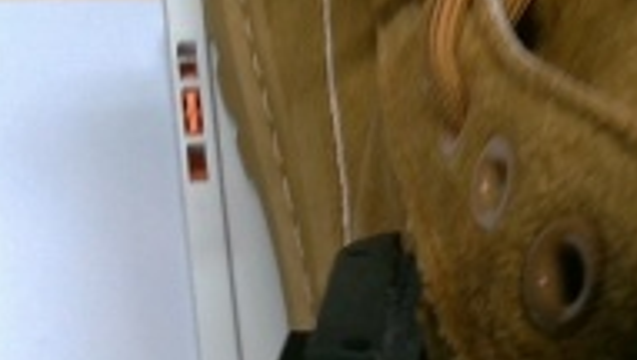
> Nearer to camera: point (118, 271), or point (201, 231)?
point (201, 231)
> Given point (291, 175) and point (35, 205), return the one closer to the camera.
point (291, 175)
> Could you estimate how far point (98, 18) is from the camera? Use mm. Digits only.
373
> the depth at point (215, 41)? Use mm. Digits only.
186
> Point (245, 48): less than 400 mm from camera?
yes
